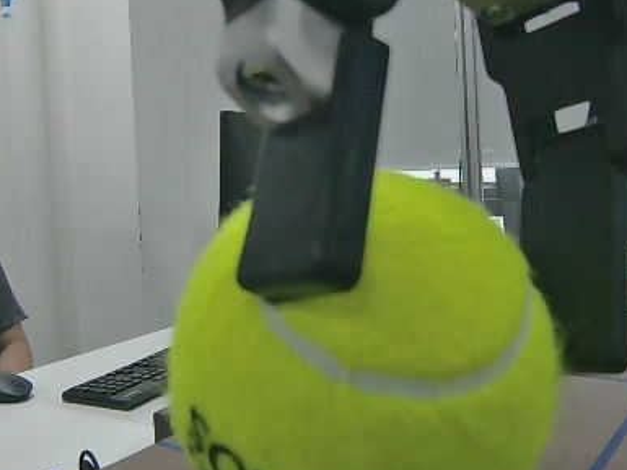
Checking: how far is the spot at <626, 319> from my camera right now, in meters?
About 0.159 m.
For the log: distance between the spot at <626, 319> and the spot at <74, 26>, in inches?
About 99.7 in.
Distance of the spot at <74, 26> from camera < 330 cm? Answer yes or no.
Yes.
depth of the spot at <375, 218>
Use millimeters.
About 119 mm.
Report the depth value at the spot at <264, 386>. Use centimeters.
About 12.2 cm.
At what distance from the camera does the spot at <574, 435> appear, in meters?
About 0.752 m.
